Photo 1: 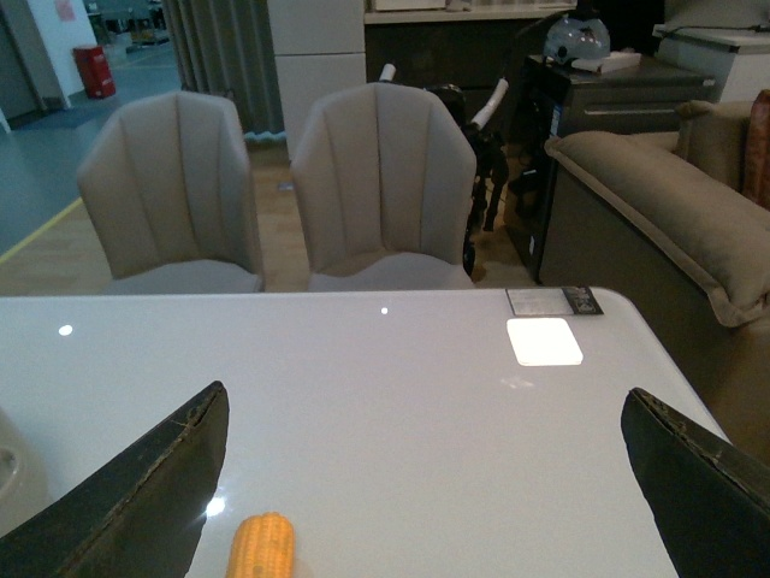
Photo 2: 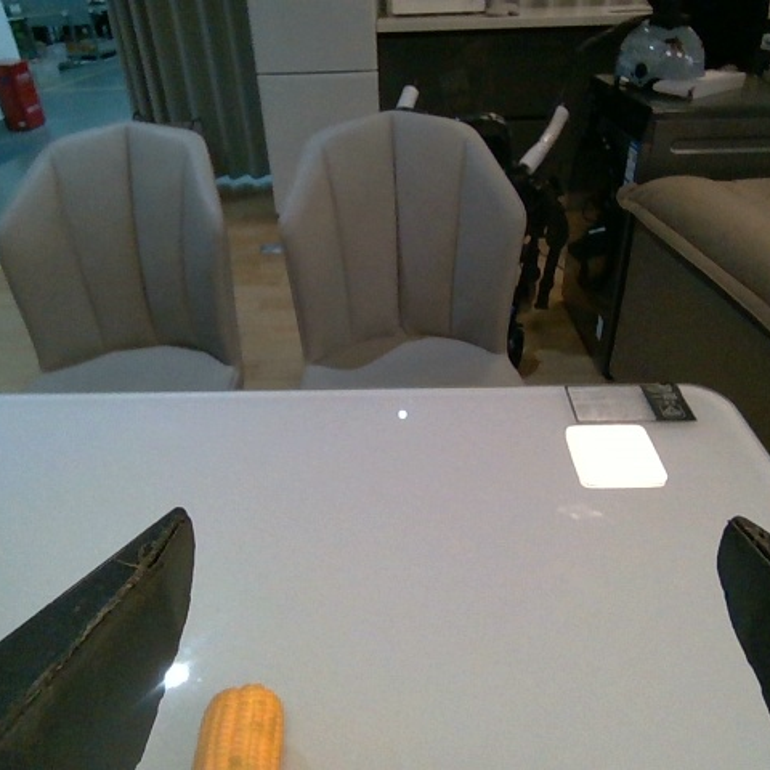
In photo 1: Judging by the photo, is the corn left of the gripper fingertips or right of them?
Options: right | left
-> left
